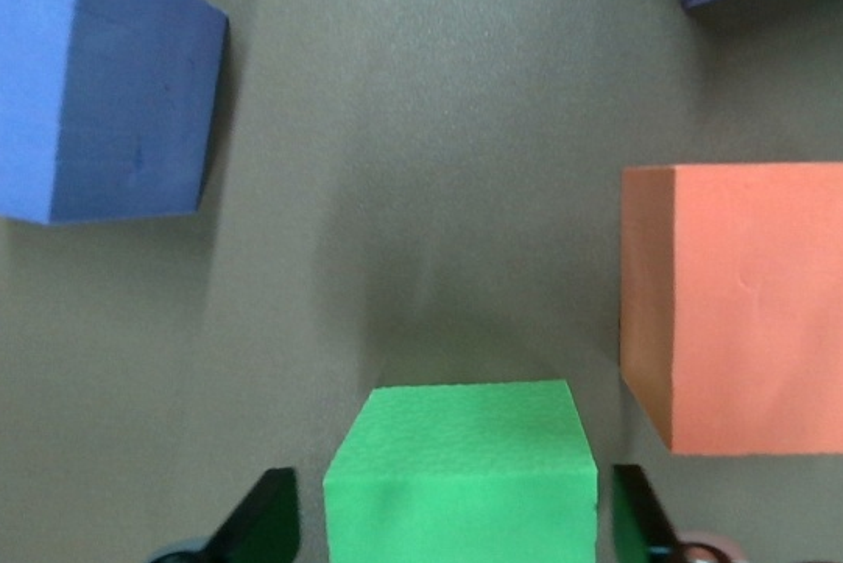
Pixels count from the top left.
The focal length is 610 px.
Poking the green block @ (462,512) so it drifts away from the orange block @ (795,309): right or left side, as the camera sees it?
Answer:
Right
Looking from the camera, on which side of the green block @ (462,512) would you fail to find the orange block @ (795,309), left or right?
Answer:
Left
